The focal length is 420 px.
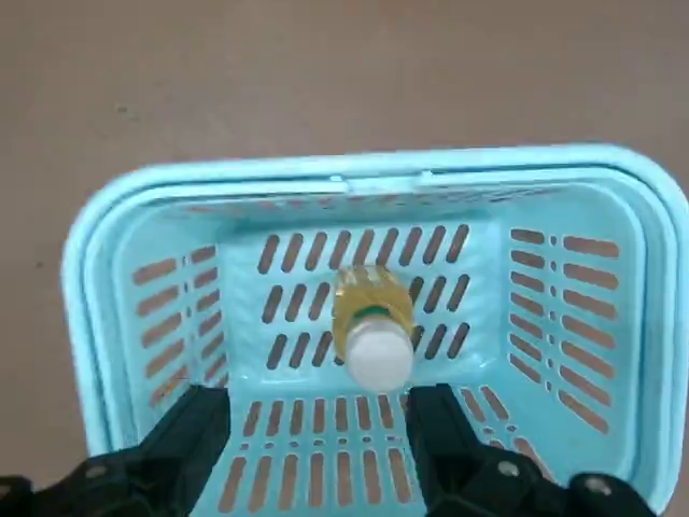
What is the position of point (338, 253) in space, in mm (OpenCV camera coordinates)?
(-9, -9, 387)

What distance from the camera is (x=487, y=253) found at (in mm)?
390

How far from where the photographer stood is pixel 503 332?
394mm

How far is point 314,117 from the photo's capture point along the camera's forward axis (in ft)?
1.212

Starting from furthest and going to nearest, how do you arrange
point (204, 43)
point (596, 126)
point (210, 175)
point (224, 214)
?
1. point (596, 126)
2. point (204, 43)
3. point (224, 214)
4. point (210, 175)

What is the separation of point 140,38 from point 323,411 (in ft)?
1.180

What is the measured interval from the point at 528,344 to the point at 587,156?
197mm

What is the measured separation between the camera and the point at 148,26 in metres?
0.352

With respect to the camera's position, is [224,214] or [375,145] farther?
[375,145]

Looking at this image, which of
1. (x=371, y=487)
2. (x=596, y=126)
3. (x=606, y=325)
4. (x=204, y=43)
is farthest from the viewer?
(x=596, y=126)

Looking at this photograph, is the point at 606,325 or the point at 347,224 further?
the point at 347,224

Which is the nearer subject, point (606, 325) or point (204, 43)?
point (606, 325)

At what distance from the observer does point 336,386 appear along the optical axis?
0.402m

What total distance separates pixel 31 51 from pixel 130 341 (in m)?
0.295

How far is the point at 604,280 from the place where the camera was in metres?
0.260

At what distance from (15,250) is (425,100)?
15.61 inches

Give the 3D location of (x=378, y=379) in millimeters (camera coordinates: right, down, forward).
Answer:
(17, 67, 238)

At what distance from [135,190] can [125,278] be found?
53 mm

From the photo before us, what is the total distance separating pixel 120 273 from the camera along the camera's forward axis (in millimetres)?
219

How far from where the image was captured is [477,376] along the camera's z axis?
405mm

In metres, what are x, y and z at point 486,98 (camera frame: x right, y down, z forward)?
(0.124, -0.148, 0.373)

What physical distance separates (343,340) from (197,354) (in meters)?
0.120

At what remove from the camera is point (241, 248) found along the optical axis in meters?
0.381
